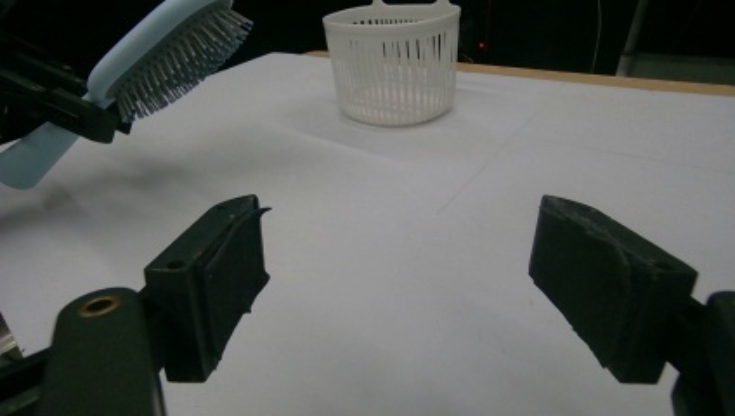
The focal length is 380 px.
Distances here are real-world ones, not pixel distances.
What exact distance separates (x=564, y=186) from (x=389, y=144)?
14.7 centimetres

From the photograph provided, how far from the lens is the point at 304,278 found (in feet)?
0.705

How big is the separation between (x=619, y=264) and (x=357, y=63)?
310 millimetres

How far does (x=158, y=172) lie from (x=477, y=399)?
32.3cm

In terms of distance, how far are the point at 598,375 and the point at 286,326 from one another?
0.458 ft

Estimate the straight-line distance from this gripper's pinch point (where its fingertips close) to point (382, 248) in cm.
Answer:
11.6

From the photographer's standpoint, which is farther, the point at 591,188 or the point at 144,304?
the point at 591,188

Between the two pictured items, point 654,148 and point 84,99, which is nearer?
point 84,99

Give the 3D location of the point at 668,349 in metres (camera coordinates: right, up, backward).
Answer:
(0.057, -0.026, -0.070)

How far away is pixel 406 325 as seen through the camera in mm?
181

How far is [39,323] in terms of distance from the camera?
0.209 metres

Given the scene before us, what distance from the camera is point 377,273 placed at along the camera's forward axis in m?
0.211

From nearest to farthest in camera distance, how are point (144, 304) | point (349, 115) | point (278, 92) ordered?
point (144, 304) < point (349, 115) < point (278, 92)

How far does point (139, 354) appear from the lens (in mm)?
53

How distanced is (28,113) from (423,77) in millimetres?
293

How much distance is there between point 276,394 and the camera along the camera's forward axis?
0.161 meters

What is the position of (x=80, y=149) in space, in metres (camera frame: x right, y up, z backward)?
(-0.312, 0.065, -0.408)

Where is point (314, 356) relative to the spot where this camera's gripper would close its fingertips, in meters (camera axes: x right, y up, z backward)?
(-0.033, -0.060, -0.061)

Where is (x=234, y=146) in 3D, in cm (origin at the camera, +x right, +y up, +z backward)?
(-13.0, 6.2, -37.3)

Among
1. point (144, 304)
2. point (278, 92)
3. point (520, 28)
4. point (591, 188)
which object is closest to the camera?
point (144, 304)

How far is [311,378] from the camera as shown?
16.5cm

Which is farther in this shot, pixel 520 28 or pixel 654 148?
pixel 520 28

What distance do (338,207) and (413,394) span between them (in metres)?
0.143

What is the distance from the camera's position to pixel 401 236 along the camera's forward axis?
0.770ft

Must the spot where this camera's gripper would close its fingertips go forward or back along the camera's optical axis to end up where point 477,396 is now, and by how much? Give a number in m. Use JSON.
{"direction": "forward", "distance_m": 0.038}

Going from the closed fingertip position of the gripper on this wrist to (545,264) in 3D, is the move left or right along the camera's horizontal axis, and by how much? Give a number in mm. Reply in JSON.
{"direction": "right", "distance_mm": 37}

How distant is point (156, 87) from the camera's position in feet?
0.822
